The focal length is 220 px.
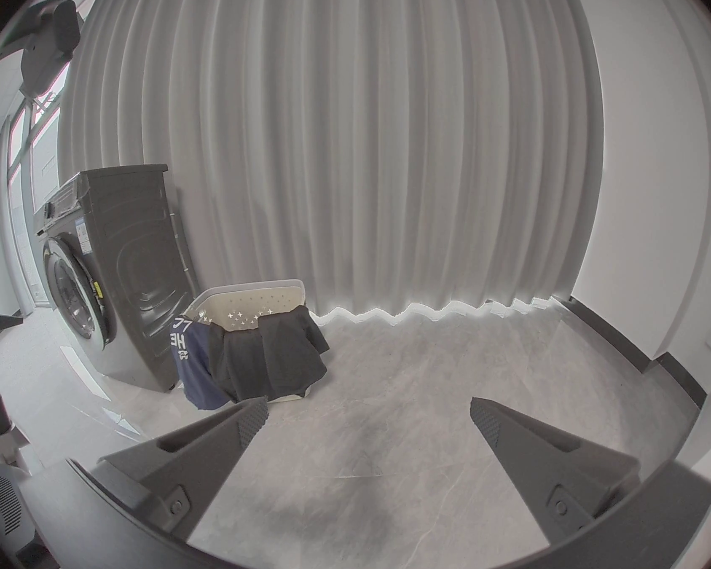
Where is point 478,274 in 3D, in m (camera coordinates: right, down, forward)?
(0.647, -0.057, 1.063)

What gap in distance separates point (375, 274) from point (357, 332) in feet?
0.974

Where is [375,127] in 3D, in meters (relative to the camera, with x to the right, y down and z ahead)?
(0.075, -0.636, 0.771)

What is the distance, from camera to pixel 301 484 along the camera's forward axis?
440 mm

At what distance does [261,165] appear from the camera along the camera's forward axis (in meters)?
0.807

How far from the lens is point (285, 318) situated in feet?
1.773

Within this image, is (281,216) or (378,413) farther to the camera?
(281,216)

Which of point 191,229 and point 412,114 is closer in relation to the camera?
point 412,114

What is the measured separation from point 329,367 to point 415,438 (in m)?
0.420

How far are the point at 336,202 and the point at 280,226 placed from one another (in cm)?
27.2

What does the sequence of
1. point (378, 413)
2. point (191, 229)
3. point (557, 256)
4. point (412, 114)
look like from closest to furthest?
point (378, 413) < point (412, 114) < point (191, 229) < point (557, 256)

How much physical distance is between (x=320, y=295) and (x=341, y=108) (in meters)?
0.841

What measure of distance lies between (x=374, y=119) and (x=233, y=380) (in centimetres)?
103.1

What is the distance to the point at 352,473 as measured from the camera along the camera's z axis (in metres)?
0.472

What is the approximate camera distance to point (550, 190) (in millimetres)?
845

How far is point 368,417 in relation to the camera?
632 mm

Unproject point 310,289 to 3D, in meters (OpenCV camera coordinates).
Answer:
(-0.221, 0.023, 1.075)

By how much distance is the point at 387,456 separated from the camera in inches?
20.12

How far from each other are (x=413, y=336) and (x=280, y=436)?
27.67 inches

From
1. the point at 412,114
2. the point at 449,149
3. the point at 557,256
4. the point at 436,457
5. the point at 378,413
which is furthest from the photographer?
the point at 557,256

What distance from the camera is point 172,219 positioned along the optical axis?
745mm

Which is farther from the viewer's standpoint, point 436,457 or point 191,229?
point 191,229

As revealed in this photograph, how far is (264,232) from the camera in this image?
0.981 metres
